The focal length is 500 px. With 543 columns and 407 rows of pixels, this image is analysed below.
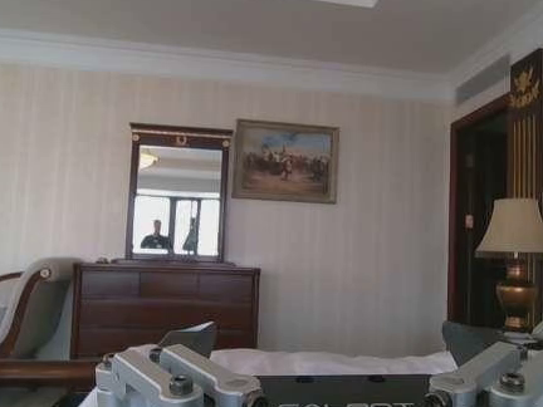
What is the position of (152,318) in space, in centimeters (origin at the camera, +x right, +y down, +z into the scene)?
(-73.7, 72.0, 312.0)

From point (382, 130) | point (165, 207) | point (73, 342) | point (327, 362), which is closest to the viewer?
point (327, 362)

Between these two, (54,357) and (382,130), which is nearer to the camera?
(54,357)

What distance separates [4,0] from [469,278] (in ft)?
12.16

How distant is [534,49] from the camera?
293.2cm

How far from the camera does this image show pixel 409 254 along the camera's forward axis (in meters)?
3.84

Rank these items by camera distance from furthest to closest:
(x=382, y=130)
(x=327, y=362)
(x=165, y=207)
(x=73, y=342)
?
1. (x=382, y=130)
2. (x=165, y=207)
3. (x=73, y=342)
4. (x=327, y=362)

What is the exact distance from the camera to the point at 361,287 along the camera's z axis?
377.1 centimetres

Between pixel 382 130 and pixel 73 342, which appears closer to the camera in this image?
pixel 73 342

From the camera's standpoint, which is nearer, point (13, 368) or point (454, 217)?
point (13, 368)

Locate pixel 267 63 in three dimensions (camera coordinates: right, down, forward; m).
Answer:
(-0.028, -1.079, 3.860)

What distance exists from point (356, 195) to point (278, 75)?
110.7cm

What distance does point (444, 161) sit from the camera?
3965mm

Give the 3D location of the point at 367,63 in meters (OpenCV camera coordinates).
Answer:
(0.751, -1.088, 3.837)

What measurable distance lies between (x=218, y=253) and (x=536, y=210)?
2.12m

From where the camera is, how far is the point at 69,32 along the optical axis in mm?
3578

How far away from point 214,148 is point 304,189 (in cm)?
74.2

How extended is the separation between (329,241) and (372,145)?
2.777 ft

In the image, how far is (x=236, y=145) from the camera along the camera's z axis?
148.57 inches

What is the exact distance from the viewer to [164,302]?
313.9 cm

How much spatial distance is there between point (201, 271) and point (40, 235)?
4.051ft

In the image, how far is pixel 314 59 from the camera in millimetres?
3833

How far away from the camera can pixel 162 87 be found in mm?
3761
